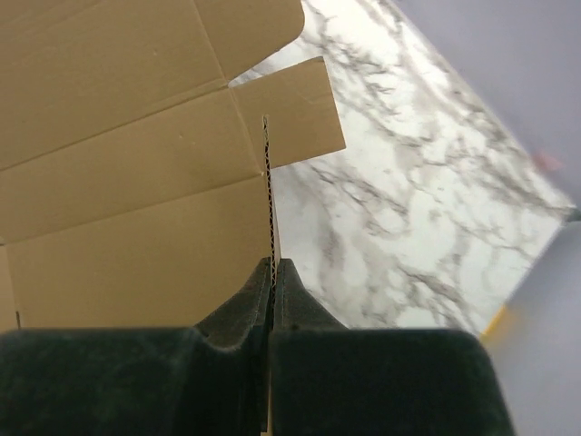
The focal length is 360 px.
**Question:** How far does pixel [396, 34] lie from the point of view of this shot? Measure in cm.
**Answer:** 45.5 centimetres

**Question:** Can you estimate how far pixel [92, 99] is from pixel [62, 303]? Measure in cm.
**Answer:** 17.3 centimetres

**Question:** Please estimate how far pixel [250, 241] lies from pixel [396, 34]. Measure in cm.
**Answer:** 37.0 centimetres

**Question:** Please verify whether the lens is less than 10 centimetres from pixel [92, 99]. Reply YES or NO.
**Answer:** NO

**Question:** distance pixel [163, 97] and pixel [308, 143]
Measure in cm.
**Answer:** 9.4 centimetres

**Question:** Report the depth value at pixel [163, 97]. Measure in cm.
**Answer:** 21.9 centimetres

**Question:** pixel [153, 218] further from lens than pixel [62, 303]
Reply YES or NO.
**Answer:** NO

